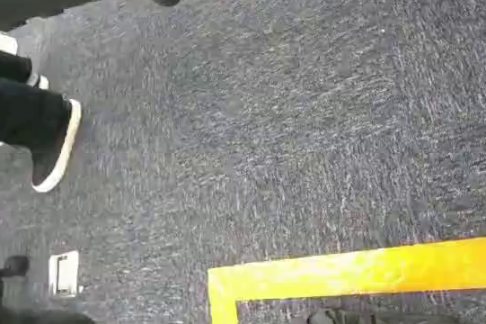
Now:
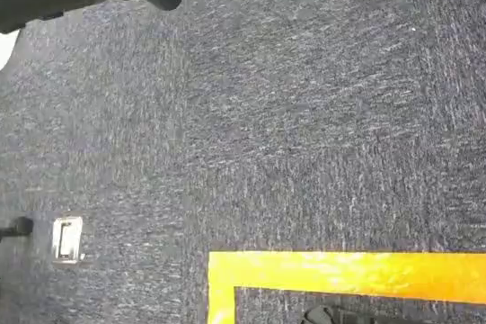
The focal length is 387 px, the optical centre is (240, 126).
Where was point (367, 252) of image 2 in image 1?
[362, 250]
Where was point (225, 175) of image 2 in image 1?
[217, 191]
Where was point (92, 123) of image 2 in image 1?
[82, 154]
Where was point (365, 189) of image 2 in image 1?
[353, 189]
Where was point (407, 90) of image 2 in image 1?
[383, 89]
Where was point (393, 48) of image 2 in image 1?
[365, 50]
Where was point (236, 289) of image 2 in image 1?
[238, 303]
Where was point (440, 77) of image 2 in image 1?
[413, 73]
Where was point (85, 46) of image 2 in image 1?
[69, 79]
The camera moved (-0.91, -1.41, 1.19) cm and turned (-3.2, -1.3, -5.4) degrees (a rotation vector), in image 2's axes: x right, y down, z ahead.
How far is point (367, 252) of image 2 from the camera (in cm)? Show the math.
In image 1: (362, 250)
Lens distortion: small
Without the rotation = (362, 250) rotated by (3.2, 1.3, 5.4) degrees = (358, 239)
Parallax in y = 239 - 252 = -13 px
Pixels from centre = 239 - 126 = 113 px
Depth = (focal length * move down - pixels from centre * move ahead) / parallax = (387 * (-1.41) - 113 * 1.19) / (-13) = (-545.67 - 134.47) / (-13) = -680.14 / (-13) = 52.3 cm
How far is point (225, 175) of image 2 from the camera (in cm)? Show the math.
In image 1: (217, 191)
Lens distortion: small
Without the rotation = (217, 191) rotated by (3.2, 1.3, 5.4) degrees = (221, 167)
Parallax in y = 167 - 175 = -8 px, too small to triangulate
Estimated depth ~ 70.2 cm
